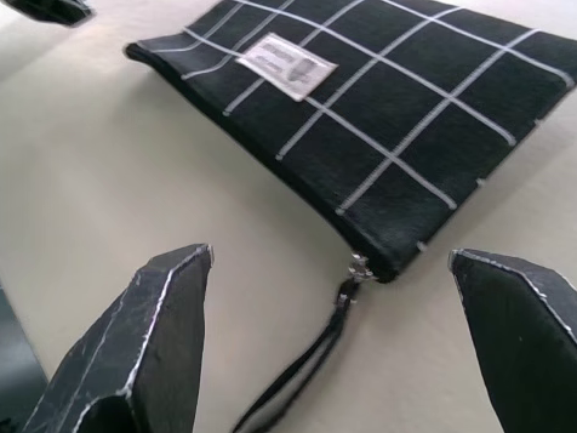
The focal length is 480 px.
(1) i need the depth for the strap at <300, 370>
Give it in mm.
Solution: about 164 mm
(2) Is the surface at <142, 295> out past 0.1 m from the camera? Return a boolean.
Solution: false
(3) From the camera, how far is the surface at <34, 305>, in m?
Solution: about 0.217 m
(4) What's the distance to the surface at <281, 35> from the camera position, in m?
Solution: about 0.246 m
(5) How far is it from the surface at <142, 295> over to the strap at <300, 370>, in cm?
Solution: about 10.4 cm
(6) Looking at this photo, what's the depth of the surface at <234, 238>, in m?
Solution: about 0.205 m
